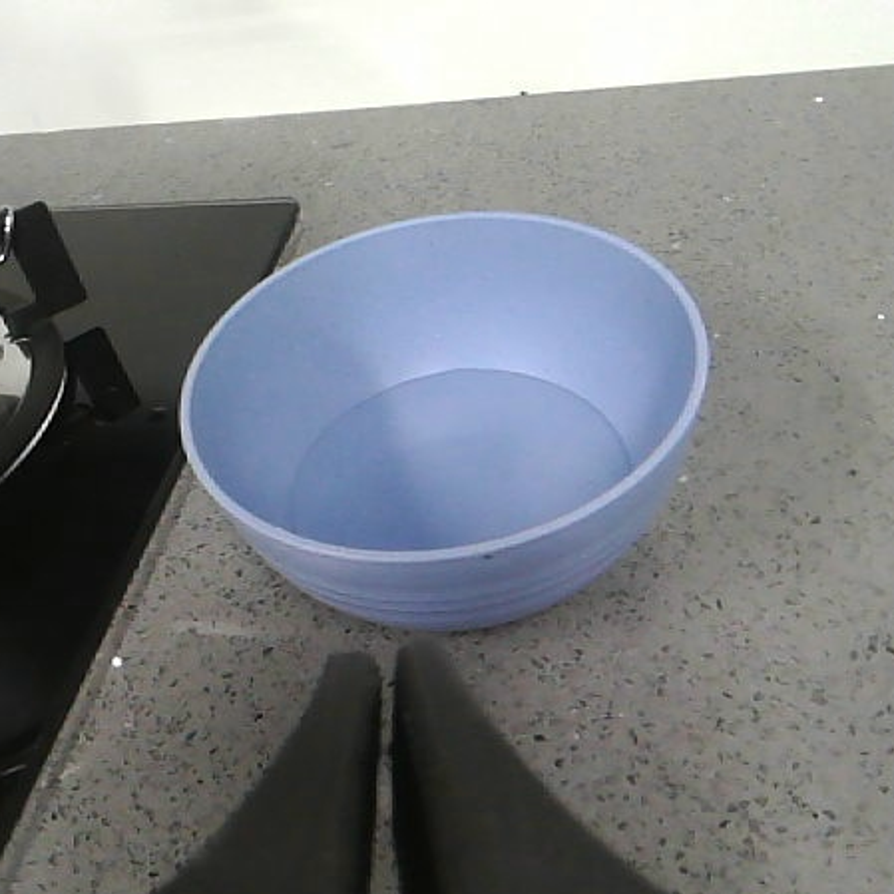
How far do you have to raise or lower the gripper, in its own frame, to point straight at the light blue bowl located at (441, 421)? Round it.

The gripper's vertical error to the light blue bowl located at (441, 421), expressed in its own frame, is 4 centimetres down.

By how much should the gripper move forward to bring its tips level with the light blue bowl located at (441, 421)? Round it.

The axial distance from the jaws to the light blue bowl located at (441, 421) is 23 centimetres.

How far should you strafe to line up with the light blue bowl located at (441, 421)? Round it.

Compared with the fingertips, the light blue bowl located at (441, 421) sits off to the side by 2 centimetres right.

